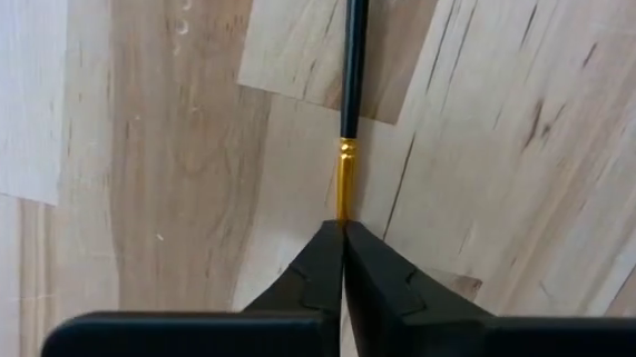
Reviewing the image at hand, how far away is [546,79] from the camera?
0.091 meters

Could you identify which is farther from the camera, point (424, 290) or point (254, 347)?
point (424, 290)

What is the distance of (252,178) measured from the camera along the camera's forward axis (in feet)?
0.313

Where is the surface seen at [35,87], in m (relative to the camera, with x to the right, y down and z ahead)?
(-0.069, -0.022, 0.085)

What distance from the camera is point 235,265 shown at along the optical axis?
10.4 cm

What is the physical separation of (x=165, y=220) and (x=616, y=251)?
0.132 metres

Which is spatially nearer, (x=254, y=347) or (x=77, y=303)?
(x=254, y=347)

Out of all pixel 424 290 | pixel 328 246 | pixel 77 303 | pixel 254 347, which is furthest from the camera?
pixel 77 303

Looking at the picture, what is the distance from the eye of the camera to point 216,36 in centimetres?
8.4

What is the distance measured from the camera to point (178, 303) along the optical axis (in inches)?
4.23

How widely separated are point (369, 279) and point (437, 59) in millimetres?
55

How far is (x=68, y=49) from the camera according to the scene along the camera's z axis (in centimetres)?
8.3

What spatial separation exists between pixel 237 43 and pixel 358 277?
0.199 feet

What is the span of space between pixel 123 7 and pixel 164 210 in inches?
2.00

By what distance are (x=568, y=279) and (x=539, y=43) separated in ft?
0.236

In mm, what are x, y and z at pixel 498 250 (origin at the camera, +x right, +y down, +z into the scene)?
(53, 21, 107)

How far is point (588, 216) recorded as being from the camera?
10.4 cm

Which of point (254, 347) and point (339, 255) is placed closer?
point (254, 347)

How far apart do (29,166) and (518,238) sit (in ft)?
0.447

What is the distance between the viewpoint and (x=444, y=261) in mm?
107

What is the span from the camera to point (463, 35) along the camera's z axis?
3.40 inches

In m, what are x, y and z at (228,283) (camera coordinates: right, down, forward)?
(-0.026, 0.031, 0.106)

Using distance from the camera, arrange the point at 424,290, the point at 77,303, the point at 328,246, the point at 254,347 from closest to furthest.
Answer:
the point at 254,347, the point at 424,290, the point at 328,246, the point at 77,303
